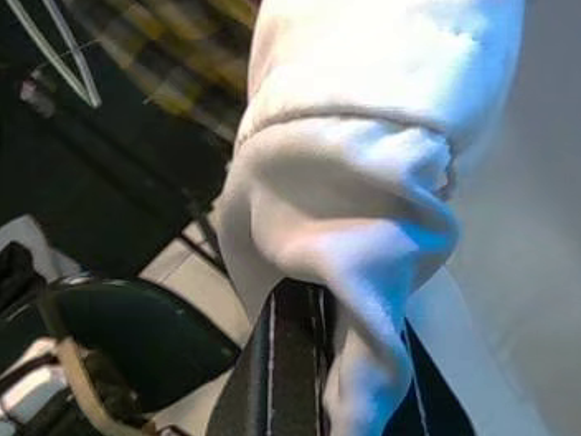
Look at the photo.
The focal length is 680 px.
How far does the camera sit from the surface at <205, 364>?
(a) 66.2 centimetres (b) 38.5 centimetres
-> a
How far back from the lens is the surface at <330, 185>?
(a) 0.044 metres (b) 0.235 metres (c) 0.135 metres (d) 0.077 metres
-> d
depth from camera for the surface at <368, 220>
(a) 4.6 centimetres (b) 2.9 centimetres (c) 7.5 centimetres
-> c
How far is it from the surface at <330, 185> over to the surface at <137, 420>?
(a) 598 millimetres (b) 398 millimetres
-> a
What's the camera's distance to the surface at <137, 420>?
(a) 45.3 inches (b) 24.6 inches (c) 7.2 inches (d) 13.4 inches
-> b
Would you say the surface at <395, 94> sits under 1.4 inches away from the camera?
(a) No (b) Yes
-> a
